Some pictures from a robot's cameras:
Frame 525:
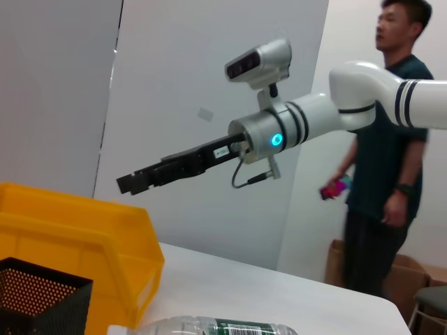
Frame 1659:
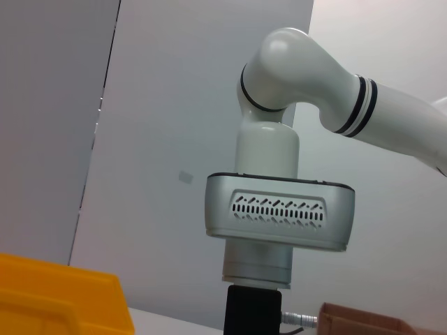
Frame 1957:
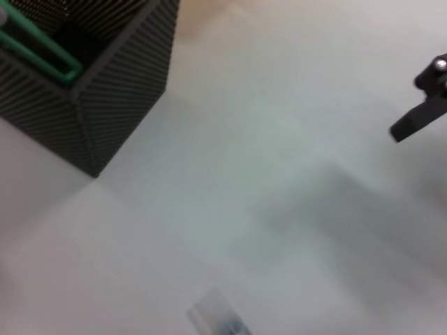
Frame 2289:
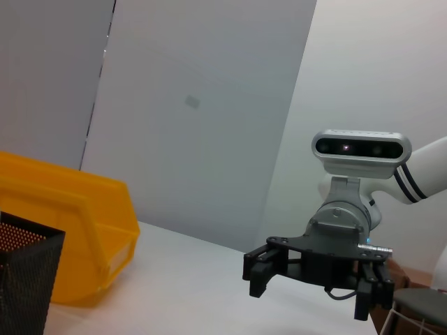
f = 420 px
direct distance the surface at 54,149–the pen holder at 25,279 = 21.2 inches
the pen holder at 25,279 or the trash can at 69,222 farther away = the trash can
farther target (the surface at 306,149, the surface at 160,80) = the surface at 306,149
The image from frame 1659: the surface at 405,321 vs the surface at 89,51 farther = the surface at 405,321
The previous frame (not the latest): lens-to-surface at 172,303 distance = 8.8 inches
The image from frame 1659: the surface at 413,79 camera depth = 87.5 inches
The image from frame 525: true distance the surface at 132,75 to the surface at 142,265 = 18.4 inches
